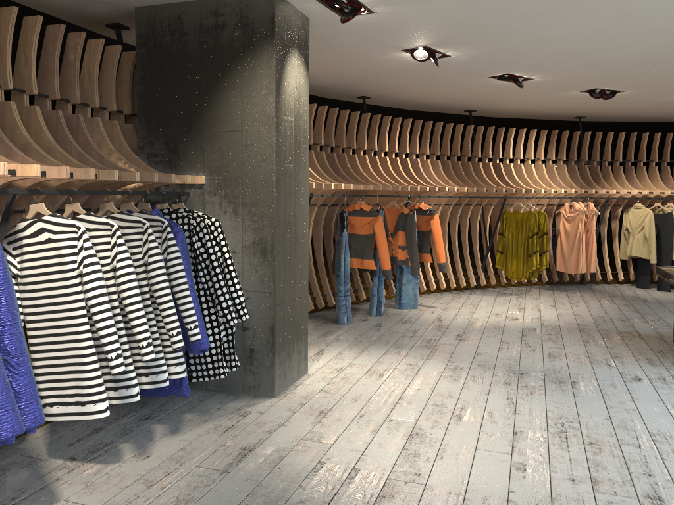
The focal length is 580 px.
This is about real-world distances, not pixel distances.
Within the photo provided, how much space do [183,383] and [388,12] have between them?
2.99m

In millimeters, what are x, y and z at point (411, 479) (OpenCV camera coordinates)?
(376, 1191, 2934)

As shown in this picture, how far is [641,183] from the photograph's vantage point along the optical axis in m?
9.70

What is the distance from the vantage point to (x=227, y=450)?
324 cm

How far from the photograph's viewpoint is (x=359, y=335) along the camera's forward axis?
5963mm

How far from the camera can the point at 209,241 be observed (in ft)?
12.3

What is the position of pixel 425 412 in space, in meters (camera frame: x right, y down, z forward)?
(0.58, 1.12, 3.84)

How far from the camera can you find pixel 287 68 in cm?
412

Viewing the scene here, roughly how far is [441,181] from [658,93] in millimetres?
2965

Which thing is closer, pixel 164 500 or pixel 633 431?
pixel 164 500

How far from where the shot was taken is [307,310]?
463 centimetres

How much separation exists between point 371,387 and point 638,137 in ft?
41.2

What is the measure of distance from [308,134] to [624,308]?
529 centimetres

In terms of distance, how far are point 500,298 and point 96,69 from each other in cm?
607

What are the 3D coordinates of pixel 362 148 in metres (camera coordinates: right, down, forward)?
(0.34, -1.23, 7.70)

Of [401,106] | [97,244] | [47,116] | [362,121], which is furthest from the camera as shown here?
[401,106]

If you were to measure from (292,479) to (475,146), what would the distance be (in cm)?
703

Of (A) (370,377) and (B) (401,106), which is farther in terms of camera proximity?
(B) (401,106)

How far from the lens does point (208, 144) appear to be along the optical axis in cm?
412

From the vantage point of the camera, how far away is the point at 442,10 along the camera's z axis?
426 centimetres

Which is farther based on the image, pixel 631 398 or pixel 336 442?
pixel 631 398

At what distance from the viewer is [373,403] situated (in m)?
4.01

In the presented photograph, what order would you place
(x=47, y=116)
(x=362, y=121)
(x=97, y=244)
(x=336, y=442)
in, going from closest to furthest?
(x=97, y=244)
(x=336, y=442)
(x=47, y=116)
(x=362, y=121)
